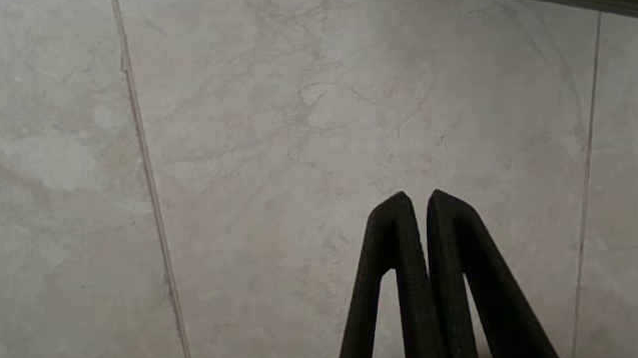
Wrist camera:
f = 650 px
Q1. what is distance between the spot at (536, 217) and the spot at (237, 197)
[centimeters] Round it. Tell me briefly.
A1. Around 22 cm.

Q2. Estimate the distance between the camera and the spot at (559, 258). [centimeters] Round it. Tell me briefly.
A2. Maybe 49 cm.

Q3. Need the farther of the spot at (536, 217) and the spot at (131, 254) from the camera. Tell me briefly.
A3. The farther one is the spot at (536, 217).

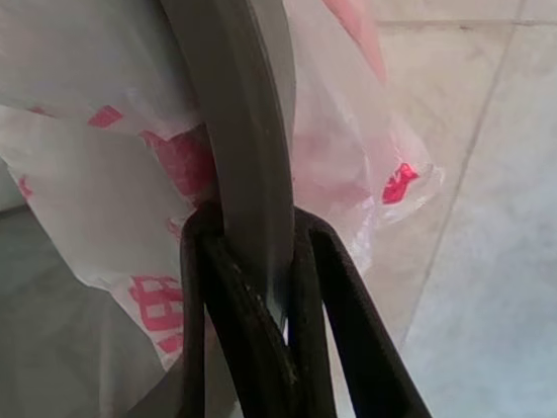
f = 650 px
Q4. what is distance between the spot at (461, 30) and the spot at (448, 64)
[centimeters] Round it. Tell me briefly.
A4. Around 2 cm.

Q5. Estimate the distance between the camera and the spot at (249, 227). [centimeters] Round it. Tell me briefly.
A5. Maybe 12 cm.

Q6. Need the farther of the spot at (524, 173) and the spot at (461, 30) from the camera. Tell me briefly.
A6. The farther one is the spot at (524, 173).

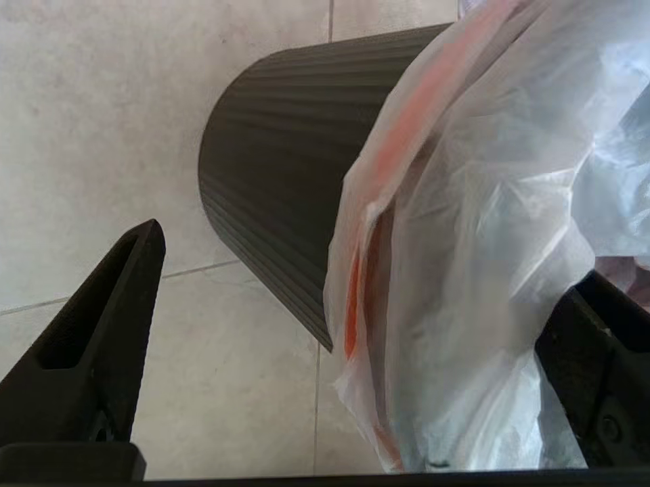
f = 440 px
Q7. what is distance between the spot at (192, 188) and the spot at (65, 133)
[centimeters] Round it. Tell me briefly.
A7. Around 10 cm.

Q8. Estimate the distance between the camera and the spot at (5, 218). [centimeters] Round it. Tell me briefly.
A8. Maybe 29 cm.

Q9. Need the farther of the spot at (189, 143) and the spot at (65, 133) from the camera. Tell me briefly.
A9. The farther one is the spot at (189, 143).

